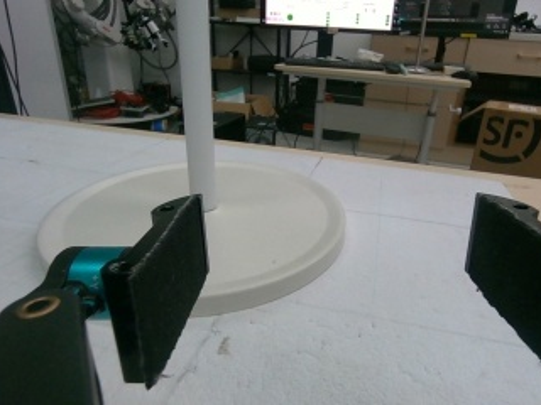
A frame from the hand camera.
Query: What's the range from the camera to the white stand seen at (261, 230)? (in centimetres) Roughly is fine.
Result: 24
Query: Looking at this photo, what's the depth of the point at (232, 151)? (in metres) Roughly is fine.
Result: 0.44
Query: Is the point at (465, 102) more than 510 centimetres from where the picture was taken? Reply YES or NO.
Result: NO
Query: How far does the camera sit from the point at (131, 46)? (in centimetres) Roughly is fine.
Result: 278
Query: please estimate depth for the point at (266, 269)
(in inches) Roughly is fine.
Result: 8
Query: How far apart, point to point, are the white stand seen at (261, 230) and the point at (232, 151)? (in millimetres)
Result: 212
